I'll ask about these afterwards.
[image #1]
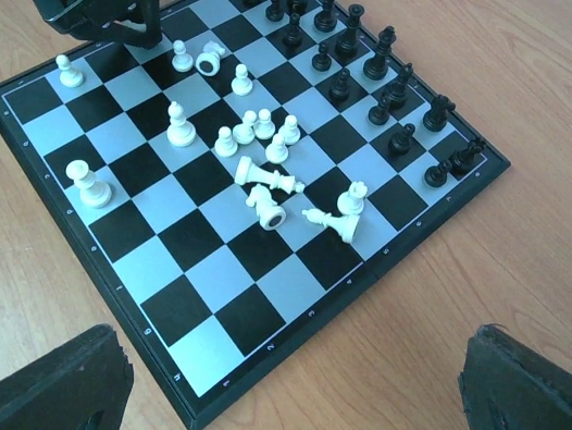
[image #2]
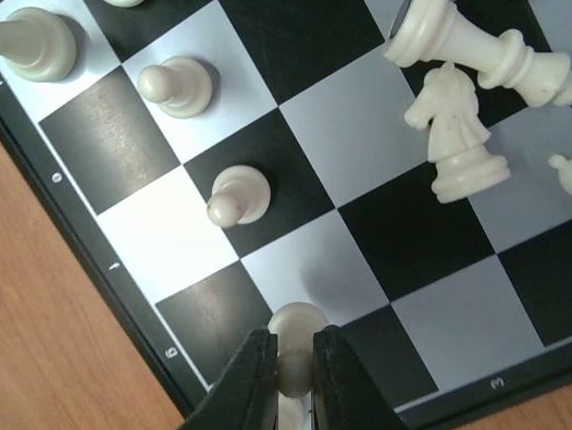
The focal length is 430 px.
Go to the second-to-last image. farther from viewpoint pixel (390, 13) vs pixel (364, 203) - pixel (390, 13)
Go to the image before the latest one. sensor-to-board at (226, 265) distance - 271 mm
